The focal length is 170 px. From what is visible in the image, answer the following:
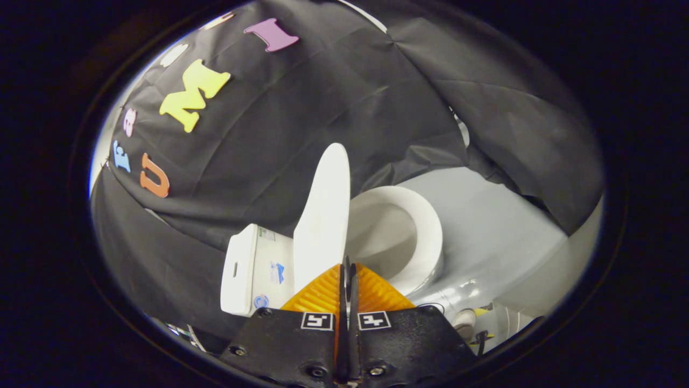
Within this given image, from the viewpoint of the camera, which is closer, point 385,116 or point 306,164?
point 385,116

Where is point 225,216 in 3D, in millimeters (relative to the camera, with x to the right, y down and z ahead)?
(-893, 166, 1011)

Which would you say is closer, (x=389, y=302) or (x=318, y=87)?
(x=389, y=302)

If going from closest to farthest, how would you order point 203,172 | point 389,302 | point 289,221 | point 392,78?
point 389,302 → point 392,78 → point 203,172 → point 289,221

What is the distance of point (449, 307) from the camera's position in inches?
18.15

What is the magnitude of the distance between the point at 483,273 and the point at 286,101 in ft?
3.943

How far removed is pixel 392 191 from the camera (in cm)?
43.7

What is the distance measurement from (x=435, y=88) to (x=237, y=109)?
0.883m

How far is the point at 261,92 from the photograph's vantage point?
0.560 m

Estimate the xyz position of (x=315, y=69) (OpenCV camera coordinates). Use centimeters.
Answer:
(-15.2, -64.0, 55.0)

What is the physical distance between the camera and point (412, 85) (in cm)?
59.8

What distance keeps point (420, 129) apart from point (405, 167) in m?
0.300

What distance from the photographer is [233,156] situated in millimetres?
744

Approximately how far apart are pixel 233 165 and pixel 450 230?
116.7cm

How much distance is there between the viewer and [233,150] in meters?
0.715

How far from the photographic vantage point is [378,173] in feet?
3.596

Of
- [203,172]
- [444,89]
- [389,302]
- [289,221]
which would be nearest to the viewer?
[389,302]

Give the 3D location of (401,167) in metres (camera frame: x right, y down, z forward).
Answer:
(0.326, -0.209, 1.048)

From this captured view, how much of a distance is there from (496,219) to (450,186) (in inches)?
13.05

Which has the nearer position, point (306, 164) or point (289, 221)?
point (306, 164)

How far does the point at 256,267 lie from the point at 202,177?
0.774m

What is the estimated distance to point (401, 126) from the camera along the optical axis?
0.835 m

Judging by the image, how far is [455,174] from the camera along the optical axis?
82.9 cm
